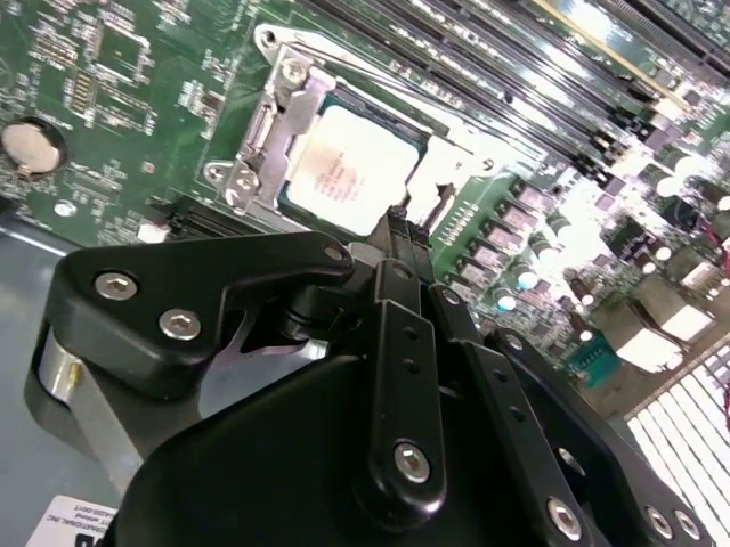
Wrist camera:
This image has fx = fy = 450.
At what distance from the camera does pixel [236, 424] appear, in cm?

Roughly 6.4 centimeters.

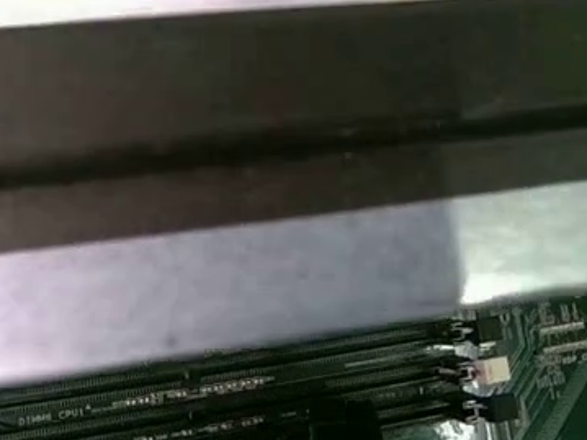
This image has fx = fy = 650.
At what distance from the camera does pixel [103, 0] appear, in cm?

Roughly 21.0 centimeters.

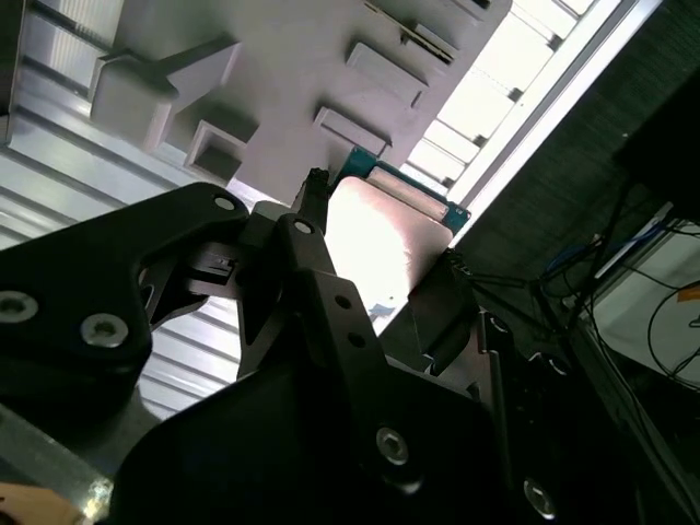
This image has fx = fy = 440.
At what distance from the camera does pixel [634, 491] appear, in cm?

Roughly 8.0 centimeters.

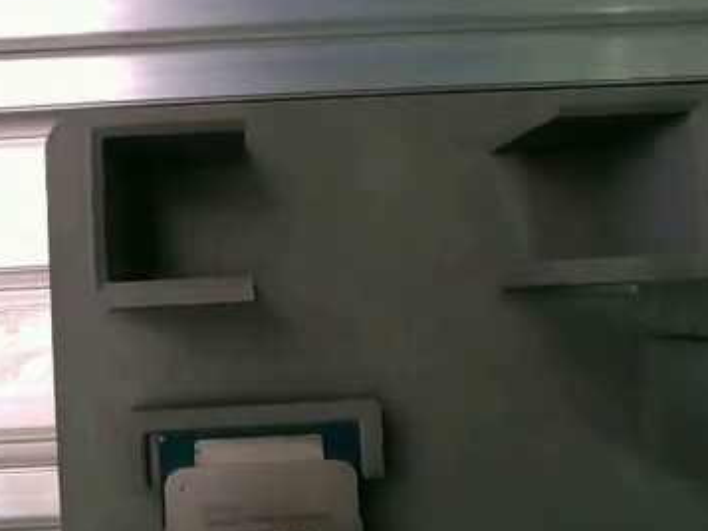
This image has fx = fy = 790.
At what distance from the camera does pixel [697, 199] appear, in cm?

Roughly 16.6 centimeters.

